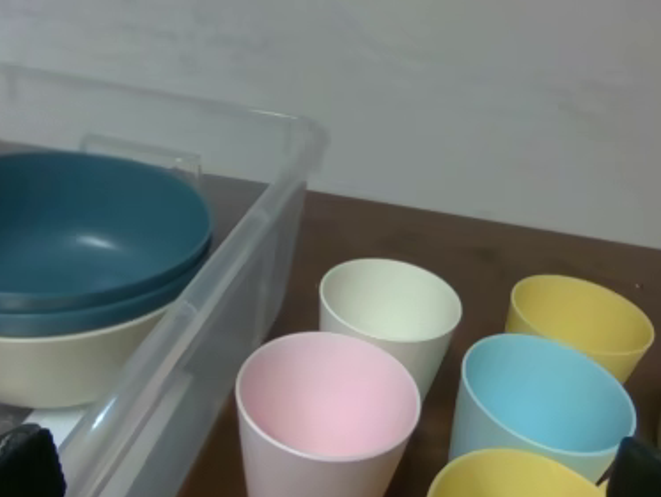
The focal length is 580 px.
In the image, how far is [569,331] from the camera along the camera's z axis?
13.95 inches

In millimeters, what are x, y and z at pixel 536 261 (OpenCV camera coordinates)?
(197, 13, 551)

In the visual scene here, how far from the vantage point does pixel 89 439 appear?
150 millimetres

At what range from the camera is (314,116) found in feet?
1.959

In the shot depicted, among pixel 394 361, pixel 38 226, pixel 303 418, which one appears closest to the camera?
pixel 394 361

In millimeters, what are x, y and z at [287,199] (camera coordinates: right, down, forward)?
(-22, -25, 299)

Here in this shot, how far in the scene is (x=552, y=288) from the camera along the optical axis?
34.8 cm

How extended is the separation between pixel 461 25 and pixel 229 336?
0.389 meters

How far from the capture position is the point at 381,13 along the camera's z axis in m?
0.544

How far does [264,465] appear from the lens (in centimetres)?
22.2

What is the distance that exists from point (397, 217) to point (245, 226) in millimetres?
370

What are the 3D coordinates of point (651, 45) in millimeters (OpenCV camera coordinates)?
(290, -183, 524)

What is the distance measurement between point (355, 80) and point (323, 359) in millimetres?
374

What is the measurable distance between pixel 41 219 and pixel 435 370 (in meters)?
0.270

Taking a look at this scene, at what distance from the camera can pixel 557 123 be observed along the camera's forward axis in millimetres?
566

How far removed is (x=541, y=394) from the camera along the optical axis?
11.62 inches

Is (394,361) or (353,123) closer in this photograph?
(394,361)

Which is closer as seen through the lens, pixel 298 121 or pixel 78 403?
pixel 78 403

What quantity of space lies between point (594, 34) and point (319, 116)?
0.266 metres

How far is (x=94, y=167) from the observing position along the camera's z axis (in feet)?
1.255

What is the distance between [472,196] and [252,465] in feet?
1.468

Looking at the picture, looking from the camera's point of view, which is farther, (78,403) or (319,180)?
(319,180)

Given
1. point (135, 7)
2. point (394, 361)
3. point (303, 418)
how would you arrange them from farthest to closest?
point (135, 7) > point (303, 418) > point (394, 361)
